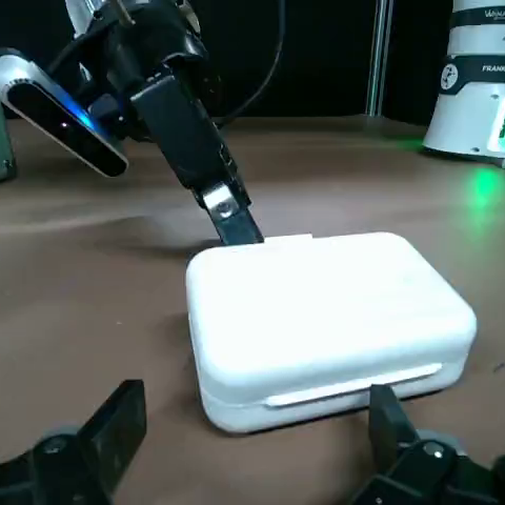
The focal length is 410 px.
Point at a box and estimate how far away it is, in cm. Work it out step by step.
Pixel: (303, 321)
Opposite edges: (192, 347), (463, 301)
Apparent size = sqrt((463 - 192)^2 + (347 - 301)^2) = 275 px
True size: about 10.6 cm
Depth = focal length * true size / apparent size = 410 * 10.6 / 275 = 15.8 cm
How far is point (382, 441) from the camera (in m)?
0.118
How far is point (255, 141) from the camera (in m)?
0.771
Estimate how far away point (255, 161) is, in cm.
60.4
